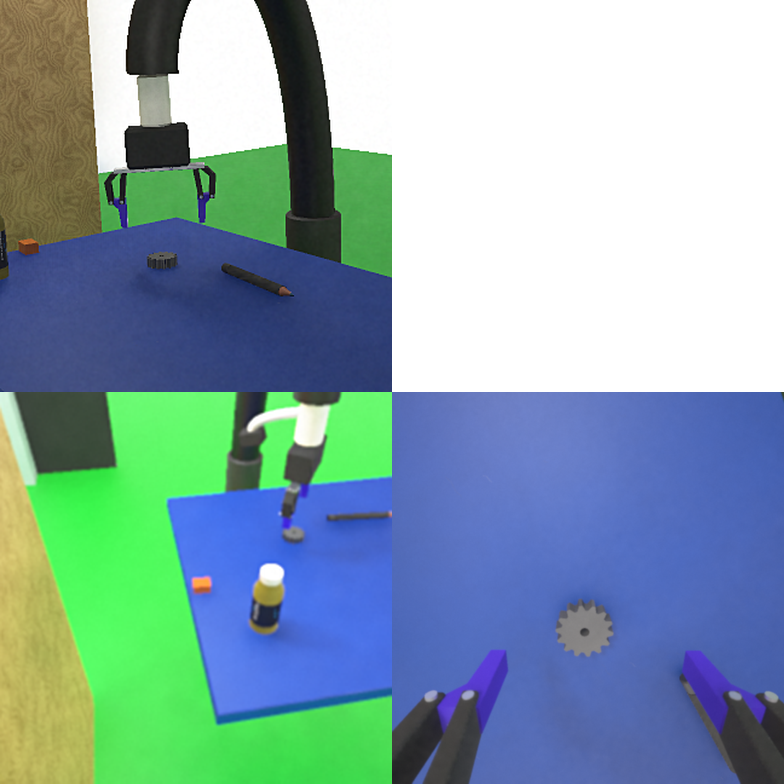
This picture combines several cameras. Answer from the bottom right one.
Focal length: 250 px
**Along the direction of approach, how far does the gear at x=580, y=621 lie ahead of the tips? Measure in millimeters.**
44

